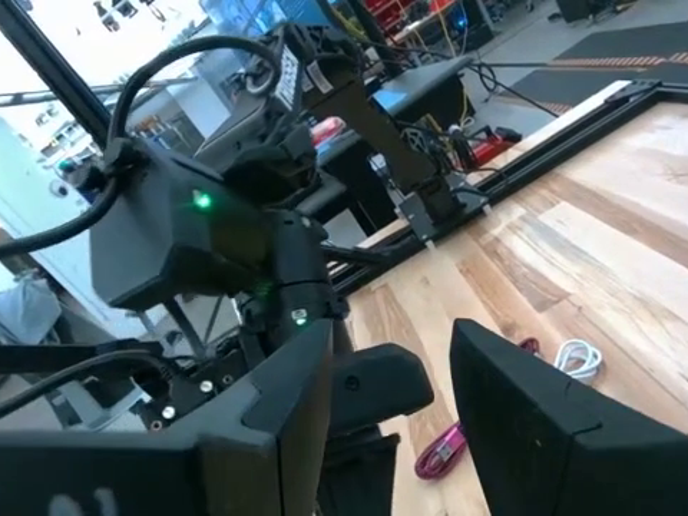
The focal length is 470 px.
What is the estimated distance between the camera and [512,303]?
1.802 feet

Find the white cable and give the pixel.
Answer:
(579, 356)

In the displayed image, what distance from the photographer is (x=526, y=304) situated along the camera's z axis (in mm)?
531

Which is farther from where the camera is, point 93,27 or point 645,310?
point 93,27

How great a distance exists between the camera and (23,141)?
3876mm

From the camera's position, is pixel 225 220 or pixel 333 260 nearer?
pixel 225 220

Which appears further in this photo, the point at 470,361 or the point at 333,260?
the point at 333,260

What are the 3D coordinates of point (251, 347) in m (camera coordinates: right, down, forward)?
(-0.048, 0.046, 0.241)

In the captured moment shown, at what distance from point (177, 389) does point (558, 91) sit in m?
4.132

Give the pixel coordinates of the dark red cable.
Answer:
(442, 452)

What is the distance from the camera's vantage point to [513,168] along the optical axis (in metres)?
0.806

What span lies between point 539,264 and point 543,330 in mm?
121

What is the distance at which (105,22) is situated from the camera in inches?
170.18

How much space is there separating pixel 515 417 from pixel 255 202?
21.7 cm

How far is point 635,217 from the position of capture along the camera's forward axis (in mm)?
540

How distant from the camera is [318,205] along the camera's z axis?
129.0cm

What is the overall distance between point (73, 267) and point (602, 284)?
4.140m

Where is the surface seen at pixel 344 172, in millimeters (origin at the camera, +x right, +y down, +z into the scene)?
(2, -227, 1242)

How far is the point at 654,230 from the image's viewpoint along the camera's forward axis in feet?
1.655
